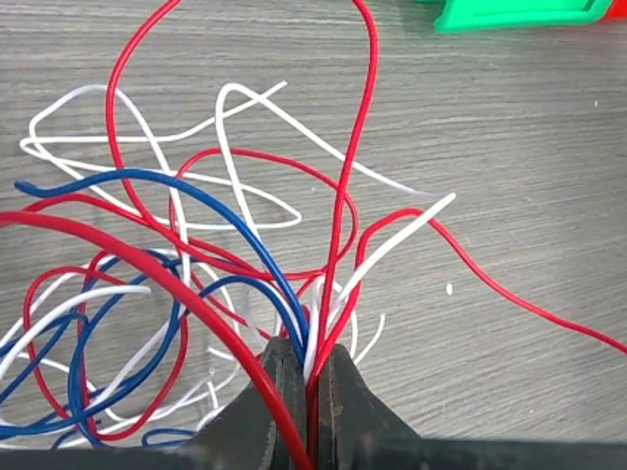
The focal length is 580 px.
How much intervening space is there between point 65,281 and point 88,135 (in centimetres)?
5.9

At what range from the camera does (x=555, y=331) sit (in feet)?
1.140

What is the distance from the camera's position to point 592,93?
37.7cm

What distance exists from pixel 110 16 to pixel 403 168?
153 mm

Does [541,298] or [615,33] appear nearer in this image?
[541,298]

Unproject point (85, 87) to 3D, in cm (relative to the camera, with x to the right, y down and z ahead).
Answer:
(-9.0, -5.8, 23.5)

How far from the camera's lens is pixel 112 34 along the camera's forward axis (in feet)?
0.797

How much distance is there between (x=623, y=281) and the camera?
0.380 m

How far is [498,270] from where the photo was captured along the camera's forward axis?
329mm

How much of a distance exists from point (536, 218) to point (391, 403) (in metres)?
0.146

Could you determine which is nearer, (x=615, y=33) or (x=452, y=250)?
(x=452, y=250)

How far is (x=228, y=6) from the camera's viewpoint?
26.7 cm

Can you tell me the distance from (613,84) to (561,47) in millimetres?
52

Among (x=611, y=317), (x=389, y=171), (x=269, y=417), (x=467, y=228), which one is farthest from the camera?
(x=611, y=317)

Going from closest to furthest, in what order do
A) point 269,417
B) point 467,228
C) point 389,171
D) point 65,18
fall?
1. point 269,417
2. point 65,18
3. point 389,171
4. point 467,228

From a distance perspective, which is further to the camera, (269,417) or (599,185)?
(599,185)

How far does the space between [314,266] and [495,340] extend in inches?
4.84

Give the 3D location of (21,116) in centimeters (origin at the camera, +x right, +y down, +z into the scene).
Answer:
(-11.1, -4.5, 22.4)

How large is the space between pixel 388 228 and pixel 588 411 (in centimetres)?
18.9

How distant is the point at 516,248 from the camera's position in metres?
0.337

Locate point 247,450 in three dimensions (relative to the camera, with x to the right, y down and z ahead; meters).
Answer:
(-0.009, 0.029, 0.075)

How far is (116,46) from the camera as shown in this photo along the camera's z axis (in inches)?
9.57

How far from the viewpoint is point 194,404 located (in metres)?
0.244
